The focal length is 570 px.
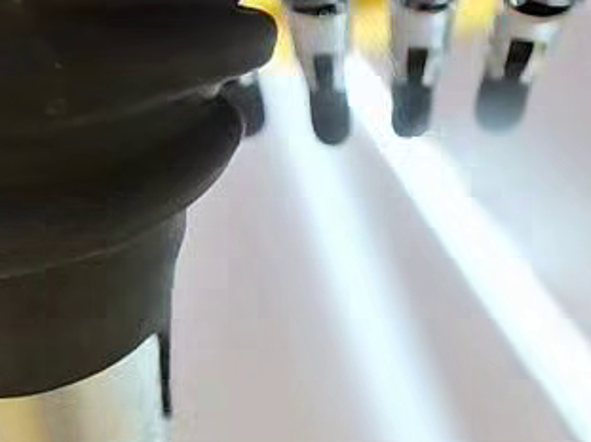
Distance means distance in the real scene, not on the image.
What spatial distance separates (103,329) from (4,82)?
0.037 meters

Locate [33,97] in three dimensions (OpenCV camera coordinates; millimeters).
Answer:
(-23, -11, 52)

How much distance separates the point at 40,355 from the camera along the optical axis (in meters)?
0.075

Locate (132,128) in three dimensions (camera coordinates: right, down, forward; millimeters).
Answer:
(-17, -10, 63)

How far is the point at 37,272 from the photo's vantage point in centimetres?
6.8

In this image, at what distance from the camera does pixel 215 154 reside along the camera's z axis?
71 mm

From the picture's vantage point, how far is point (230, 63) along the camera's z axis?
6.5cm

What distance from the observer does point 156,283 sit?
0.266 feet

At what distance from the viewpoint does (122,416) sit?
8.7cm

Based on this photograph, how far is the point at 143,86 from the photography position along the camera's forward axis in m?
0.058

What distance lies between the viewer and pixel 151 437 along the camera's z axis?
9.5cm

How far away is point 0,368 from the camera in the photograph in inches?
2.95

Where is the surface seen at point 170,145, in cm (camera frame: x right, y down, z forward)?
(-1.4, -0.9, 6.6)
